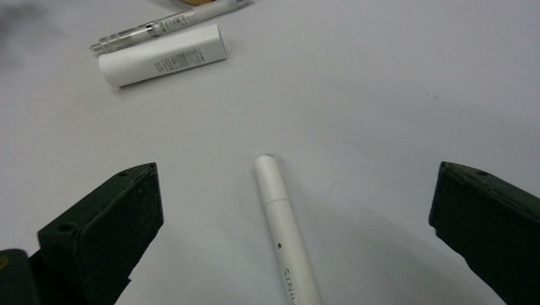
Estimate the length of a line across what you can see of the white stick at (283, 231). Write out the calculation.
Real span ≈ 1.2 cm
Endpoints: (271, 235), (298, 228)
Span in the image = sqrt((298 - 271)^2 + (235 - 228)^2) = 28 px
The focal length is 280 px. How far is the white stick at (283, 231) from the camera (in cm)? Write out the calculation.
Distance = focal length * real span / span in the image = 280 * 1.2 / 28 = 12.0 cm
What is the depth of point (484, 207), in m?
0.068
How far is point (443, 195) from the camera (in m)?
0.079
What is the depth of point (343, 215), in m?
0.130
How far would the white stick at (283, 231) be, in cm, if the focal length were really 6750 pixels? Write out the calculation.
Distance = focal length * real span / span in the image = 6750 * 1.2 / 28 = 289.3 cm
